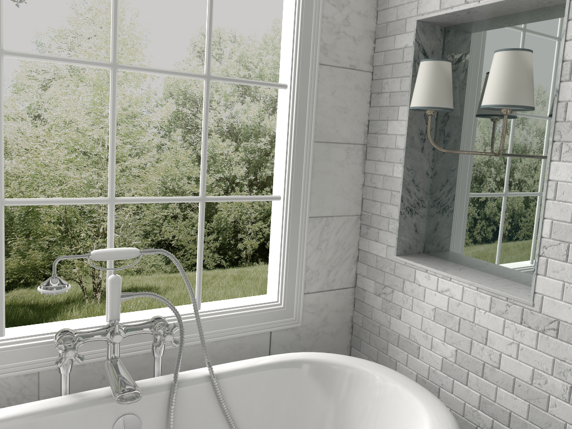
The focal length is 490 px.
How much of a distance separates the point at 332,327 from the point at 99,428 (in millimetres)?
1240

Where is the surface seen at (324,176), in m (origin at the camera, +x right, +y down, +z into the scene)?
(0.19, -0.09, 2.42)

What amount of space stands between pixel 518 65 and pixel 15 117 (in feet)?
20.1

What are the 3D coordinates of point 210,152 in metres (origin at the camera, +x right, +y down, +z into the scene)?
(-1.14, -0.63, 7.54)

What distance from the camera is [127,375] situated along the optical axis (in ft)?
5.70

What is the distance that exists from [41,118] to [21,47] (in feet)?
2.86

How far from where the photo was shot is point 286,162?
231 cm

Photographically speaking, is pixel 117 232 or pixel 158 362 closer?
pixel 158 362

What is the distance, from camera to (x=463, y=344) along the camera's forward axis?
2.02 meters

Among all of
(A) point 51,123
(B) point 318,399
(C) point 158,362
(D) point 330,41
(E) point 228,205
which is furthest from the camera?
(E) point 228,205

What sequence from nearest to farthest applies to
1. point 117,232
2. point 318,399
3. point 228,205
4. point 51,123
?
point 318,399, point 51,123, point 117,232, point 228,205

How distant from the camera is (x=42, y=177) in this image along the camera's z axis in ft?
21.0

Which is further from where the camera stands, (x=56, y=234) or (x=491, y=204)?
(x=56, y=234)

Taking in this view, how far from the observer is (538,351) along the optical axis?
1.75 metres

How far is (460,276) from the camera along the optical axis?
2.05 m

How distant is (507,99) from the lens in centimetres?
173

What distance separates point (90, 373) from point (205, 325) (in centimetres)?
49

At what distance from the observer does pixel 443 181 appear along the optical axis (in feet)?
7.68

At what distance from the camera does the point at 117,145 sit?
22.4 feet

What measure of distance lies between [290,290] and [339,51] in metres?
1.17

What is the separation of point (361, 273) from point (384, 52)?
44.3 inches

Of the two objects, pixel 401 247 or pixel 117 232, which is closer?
pixel 401 247

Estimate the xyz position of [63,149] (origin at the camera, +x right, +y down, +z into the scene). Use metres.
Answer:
(-2.91, -0.57, 6.49)
